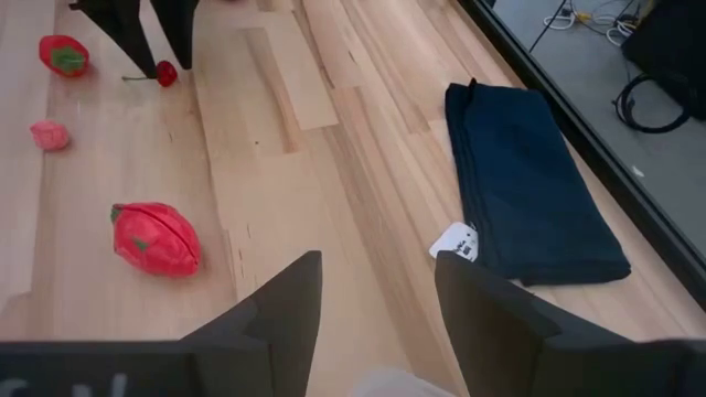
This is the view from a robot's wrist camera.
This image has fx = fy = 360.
<question>The white tag doesn't move. Which way, right or left, does the red toy fruit located at column 156, row 240 need to travel in the image to reach it?</question>
<answer>right</answer>
<question>Would a 280 mm advance of the gripper leave its fingertips short of the spot where they're even with the red toy fruit located at column 156, row 240? Write 1 for yes and 0 for no.</question>
<answer>0</answer>
